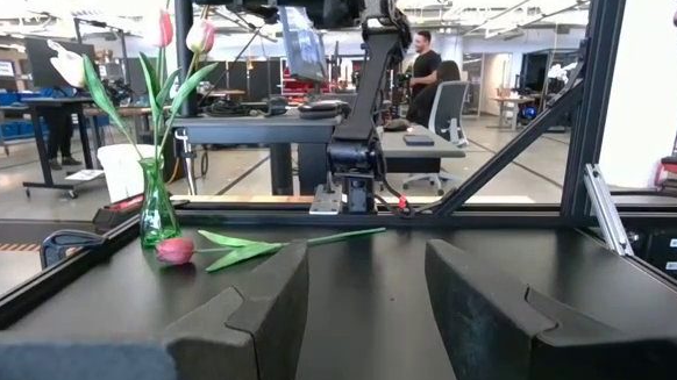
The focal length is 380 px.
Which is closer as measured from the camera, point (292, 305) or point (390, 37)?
point (292, 305)

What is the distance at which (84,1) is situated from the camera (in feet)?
14.75

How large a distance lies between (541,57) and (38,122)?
5283mm

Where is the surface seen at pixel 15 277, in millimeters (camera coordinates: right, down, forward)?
(-1852, 500, 2119)

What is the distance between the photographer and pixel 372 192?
64.2cm

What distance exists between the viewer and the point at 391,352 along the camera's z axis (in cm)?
33.2

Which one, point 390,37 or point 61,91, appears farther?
point 61,91

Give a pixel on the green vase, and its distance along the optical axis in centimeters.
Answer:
(157, 215), 55.7 centimeters

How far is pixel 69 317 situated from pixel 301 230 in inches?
12.54

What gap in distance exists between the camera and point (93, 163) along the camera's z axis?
4.07 meters

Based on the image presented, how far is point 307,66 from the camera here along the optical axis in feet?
3.39

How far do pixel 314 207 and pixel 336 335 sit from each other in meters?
0.32

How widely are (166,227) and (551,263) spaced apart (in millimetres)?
544

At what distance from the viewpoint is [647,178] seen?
12.190 feet

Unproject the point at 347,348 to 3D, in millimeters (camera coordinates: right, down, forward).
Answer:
(8, 142, 338)

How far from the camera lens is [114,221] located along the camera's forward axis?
204.2cm

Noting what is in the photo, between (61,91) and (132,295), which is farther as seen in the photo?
(61,91)

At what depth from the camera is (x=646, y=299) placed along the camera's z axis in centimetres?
41.1
